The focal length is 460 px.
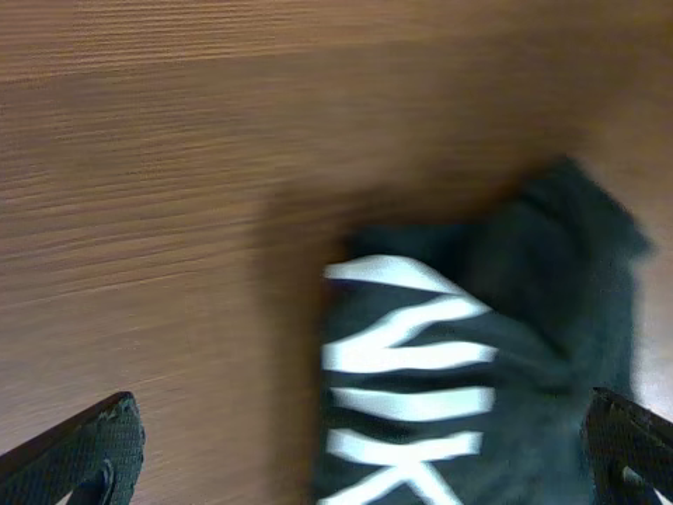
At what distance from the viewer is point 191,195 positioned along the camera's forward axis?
0.244m

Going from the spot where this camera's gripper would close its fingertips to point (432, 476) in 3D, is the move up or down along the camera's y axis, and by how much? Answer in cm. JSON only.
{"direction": "down", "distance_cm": 9.4}

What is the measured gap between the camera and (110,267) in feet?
0.789

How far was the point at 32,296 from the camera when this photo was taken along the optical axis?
234 millimetres

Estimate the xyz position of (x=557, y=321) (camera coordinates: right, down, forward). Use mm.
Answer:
(131, 41, 260)

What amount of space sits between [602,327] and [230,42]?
27.4cm

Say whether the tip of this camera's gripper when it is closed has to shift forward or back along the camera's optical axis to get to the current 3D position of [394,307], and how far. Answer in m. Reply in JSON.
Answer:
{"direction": "forward", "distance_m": 0.126}

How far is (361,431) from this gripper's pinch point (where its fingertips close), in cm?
15.5

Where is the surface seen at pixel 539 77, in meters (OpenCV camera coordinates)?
(0.130, -0.112, 0.282)

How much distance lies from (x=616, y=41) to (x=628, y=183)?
0.097 meters

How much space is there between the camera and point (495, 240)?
0.851ft

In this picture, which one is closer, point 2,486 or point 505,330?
point 2,486

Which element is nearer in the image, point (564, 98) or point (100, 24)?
point (100, 24)

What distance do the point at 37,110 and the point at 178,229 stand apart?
0.273 ft

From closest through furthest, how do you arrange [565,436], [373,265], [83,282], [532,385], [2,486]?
[2,486], [373,265], [83,282], [532,385], [565,436]

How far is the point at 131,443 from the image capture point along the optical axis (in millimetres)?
95

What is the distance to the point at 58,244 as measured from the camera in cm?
23.3

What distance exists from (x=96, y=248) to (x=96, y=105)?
0.231ft

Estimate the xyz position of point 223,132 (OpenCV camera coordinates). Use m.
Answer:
(-0.059, -0.063, 0.243)

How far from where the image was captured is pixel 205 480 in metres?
0.268

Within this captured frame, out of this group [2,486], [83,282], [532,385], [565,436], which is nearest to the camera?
[2,486]

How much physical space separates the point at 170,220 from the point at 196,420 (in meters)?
0.113

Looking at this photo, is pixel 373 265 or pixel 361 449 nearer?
pixel 373 265

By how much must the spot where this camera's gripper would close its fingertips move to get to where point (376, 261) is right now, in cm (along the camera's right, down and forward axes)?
(1.4, -3.0, 12.2)

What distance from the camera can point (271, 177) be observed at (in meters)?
0.253

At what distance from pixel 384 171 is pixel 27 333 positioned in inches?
8.07

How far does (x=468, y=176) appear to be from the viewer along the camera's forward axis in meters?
0.280
